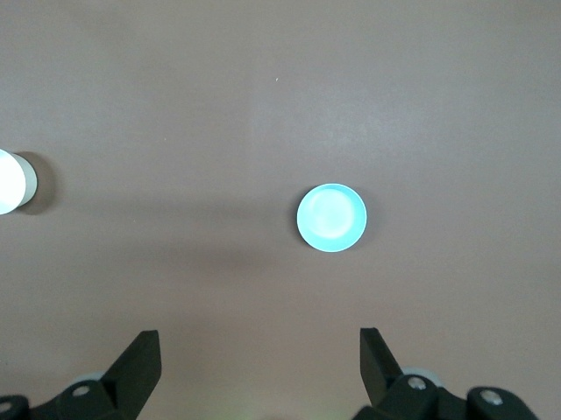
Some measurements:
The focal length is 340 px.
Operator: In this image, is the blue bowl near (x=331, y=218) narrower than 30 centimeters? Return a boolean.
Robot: true
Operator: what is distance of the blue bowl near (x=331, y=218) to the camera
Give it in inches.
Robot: Somewhere near 24.7 inches.
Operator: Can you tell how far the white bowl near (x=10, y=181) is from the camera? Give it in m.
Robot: That's 0.580 meters.
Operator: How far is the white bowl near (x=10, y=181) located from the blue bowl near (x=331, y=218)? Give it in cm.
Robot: I'd say 56.5 centimeters.
